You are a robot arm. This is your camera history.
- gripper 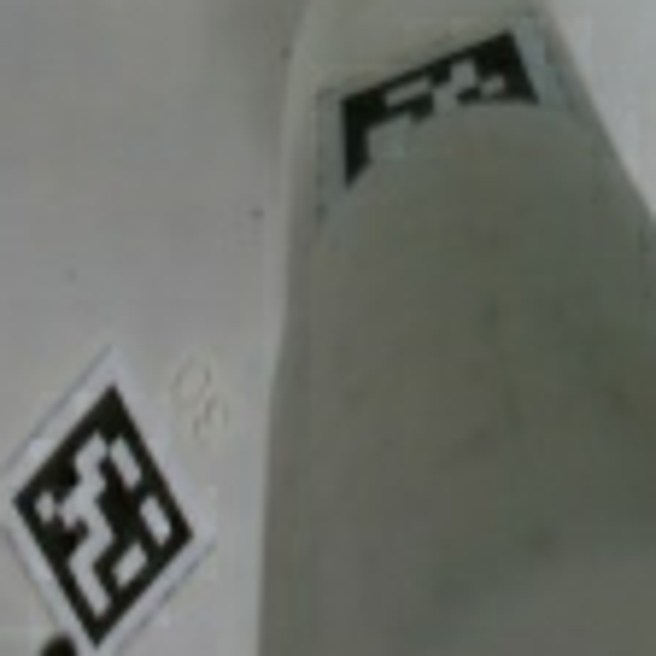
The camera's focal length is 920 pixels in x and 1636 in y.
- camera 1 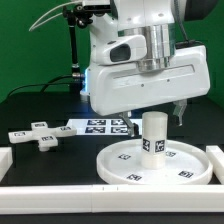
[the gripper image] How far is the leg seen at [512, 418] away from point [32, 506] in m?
Approximately 0.117 m.
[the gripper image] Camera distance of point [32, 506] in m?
Its depth is about 0.155 m.
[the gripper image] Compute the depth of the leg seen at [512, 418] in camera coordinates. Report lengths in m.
I'd estimate 0.054 m.
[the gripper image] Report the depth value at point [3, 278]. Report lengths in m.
0.145 m, roughly.
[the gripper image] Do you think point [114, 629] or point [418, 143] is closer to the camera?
The nearer one is point [418, 143].
